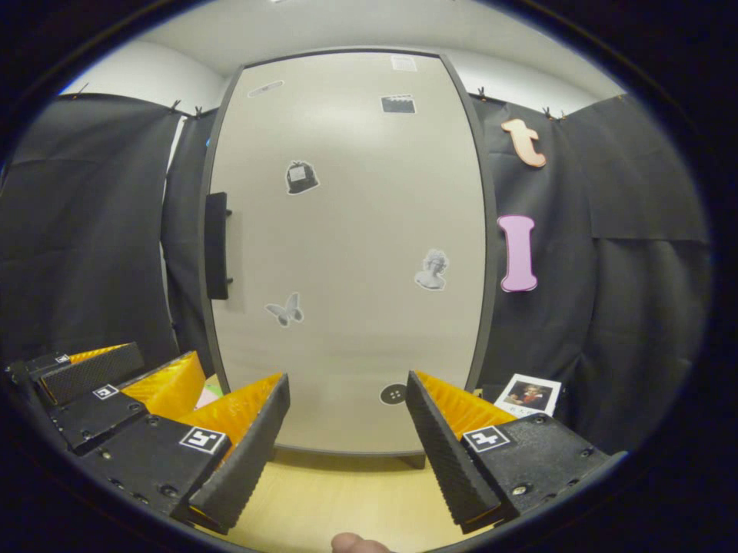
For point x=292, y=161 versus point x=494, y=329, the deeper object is point x=494, y=329.
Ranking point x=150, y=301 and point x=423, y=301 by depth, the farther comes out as point x=150, y=301.
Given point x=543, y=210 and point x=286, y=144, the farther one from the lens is point x=543, y=210.
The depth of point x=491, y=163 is 30.8 in.
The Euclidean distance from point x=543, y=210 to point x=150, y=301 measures 66.0 in.
